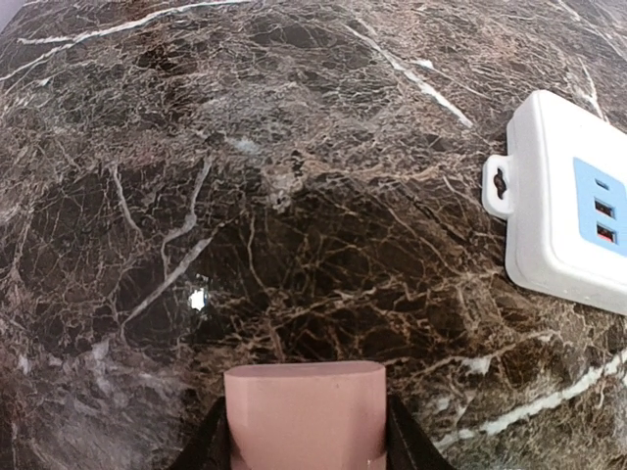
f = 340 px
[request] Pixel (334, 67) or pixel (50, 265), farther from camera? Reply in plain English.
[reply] That's pixel (334, 67).
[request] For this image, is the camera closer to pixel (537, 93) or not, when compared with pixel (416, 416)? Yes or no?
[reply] no
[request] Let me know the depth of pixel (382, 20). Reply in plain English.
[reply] About 6.2 in.
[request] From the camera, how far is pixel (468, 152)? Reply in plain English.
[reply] Somewhere near 5.1 in.
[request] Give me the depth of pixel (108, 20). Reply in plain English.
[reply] I'd estimate 6.5 in.
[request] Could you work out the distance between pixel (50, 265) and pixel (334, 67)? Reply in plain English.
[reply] Roughly 6.1 in in a straight line.
